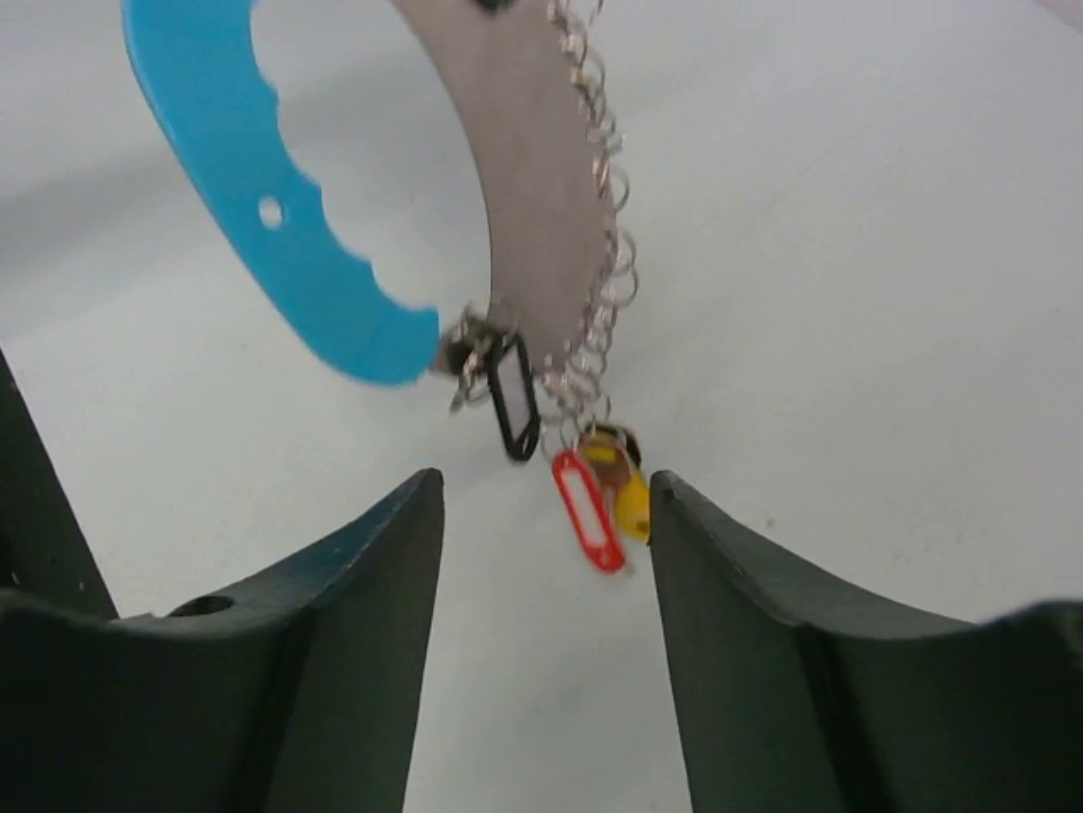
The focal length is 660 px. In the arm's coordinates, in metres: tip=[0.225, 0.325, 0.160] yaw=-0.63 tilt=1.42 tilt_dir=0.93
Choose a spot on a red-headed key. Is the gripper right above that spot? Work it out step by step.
Red-headed key: at (577, 483)
Where the gripper would land: (537, 626)
Offset right in the image ~ 0.015 m
Offset up in the image ~ 0.048 m
Image right, in the arm's axes = (cos(yaw), sin(yaw)) = (cos(-0.63), sin(-0.63)) = (0.808, -0.589)
Image up, in the arm's axes = (-sin(yaw), cos(yaw)) = (0.589, 0.808)
Move = offset right * image right + offset up * image up = 0.015 * (0.808, -0.589) + 0.048 * (0.589, 0.808) = (0.040, 0.030) m
Goal = tip + move = (0.225, 0.325) + (0.040, 0.030) = (0.265, 0.355) m
Distance to move = sqrt(0.040**2 + 0.030**2) = 0.050 m
Lined up (within 0.02 m)? 0.050 >= 0.02, so no
